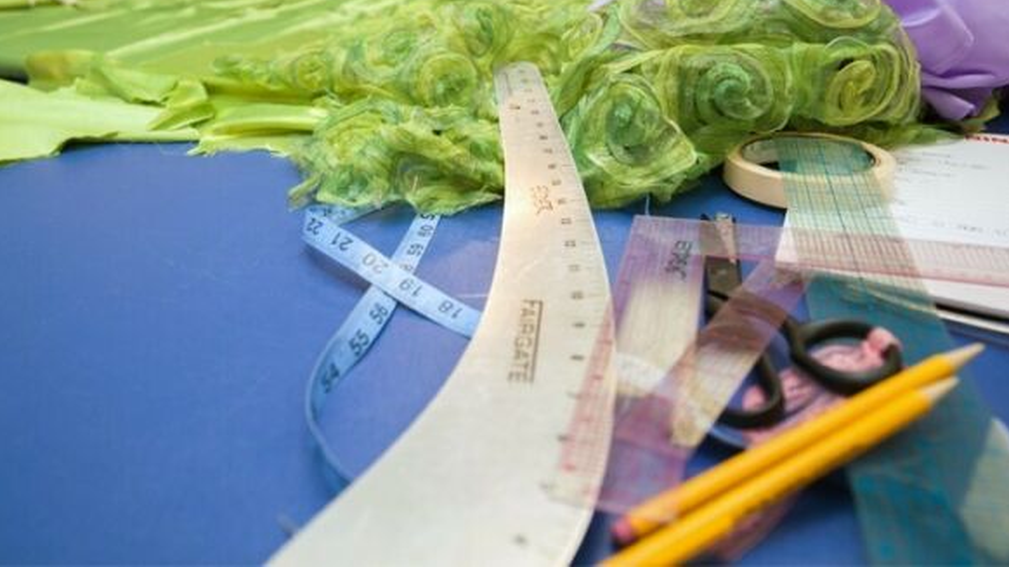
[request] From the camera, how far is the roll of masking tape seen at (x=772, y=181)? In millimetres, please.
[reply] 564 millimetres
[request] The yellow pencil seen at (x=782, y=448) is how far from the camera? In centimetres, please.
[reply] 34.9 centimetres
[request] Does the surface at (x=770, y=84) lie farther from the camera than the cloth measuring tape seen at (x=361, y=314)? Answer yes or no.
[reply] Yes
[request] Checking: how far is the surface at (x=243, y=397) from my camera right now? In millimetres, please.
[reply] 430 millimetres
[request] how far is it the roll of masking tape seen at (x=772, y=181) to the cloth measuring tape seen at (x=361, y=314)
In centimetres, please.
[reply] 27.5 centimetres
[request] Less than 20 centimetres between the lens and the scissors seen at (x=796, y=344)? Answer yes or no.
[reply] No
